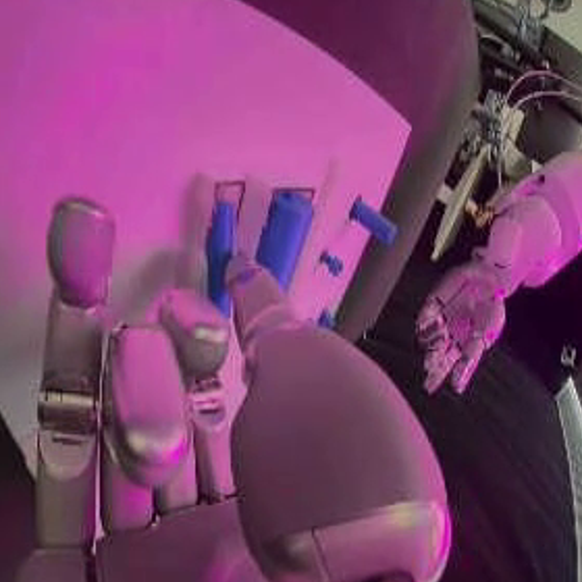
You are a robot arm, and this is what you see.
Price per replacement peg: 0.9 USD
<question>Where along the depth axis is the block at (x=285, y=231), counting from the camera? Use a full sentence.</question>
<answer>The block at (x=285, y=231) lies at roughly 6.2 inches from the camera.</answer>
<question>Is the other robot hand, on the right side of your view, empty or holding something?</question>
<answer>The robot hand on the right looks empty.</answer>
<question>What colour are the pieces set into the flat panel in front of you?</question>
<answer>Blue</answer>
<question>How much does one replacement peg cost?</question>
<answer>One replacement peg costs 0.9 USD.</answer>
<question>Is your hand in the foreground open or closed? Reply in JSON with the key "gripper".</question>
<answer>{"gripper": "open"}</answer>
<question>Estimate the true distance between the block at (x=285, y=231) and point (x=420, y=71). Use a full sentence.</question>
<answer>Going straight from the block at (x=285, y=231) to point (x=420, y=71) covers 10.0 inches.</answer>
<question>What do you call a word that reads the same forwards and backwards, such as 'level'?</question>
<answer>A word that reads the same in both directions is called a palindrome.</answer>
